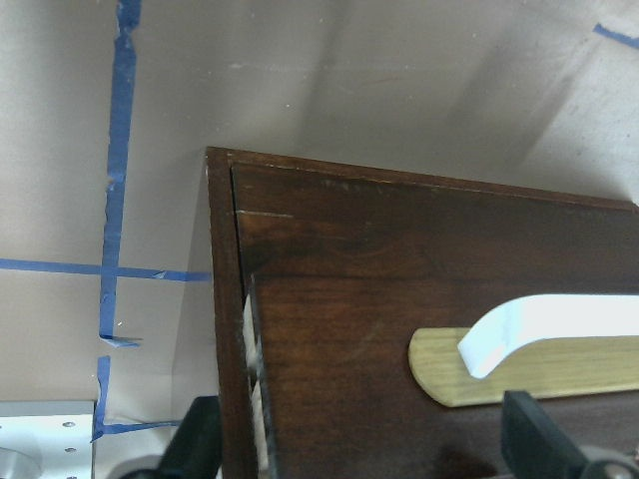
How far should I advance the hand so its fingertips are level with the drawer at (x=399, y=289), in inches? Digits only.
1.9

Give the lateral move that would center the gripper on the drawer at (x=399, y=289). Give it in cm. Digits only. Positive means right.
2.2

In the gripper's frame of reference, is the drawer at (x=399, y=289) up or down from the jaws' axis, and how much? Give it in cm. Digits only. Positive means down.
-3.1

